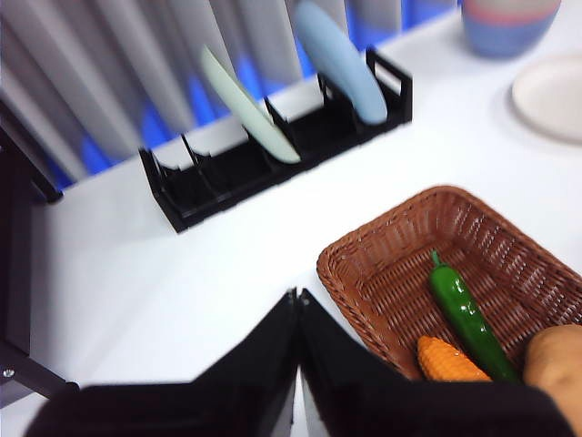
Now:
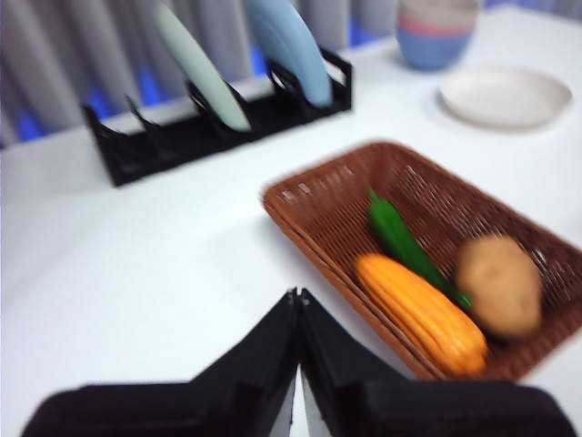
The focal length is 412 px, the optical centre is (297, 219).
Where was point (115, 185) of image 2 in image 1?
[176, 231]
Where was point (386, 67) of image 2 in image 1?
[449, 54]
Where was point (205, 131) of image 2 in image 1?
[258, 162]
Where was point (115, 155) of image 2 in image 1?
[174, 201]
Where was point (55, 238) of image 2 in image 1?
[130, 293]
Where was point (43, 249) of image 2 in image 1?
[120, 305]
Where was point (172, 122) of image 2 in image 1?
[224, 149]
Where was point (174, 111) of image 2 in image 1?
[225, 130]
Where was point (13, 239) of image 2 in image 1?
[93, 294]
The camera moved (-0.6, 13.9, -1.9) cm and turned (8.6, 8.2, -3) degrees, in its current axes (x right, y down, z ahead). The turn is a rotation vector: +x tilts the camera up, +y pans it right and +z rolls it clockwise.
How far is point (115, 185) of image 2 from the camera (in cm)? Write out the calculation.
Match in image 1: (176, 231)
Lens distortion: small
With the camera's turn undone = (176, 231) rotated by (-8.6, -8.2, 3) degrees = (104, 288)
Shift in y = 288 − 185 = 103 px
Pixels from centre = 288 − 219 = 69 px
Depth = (focal length × move down − pixels from centre × move ahead) ÷ shift = (412 × 13.9 − 69 × (-1.9)) ÷ 103 = (5726.8 − (-131.1)) ÷ 103 = 5857.9 ÷ 103 = 56.9 cm
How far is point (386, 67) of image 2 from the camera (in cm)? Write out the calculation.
Match in image 1: (449, 54)
Lens distortion: small
With the camera's turn undone = (449, 54) rotated by (-8.6, -8.2, 3) degrees = (386, 133)
Shift in y = 133 − 67 = 66 px
Pixels from centre = 133 − 219 = -86 px
Depth = (focal length × move down − pixels from centre × move ahead) ÷ shift = (412 × 13.9 − (-86) × (-1.9)) ÷ 66 = (5726.8 − 163.4) ÷ 66 = 5563.4 ÷ 66 = 84.3 cm
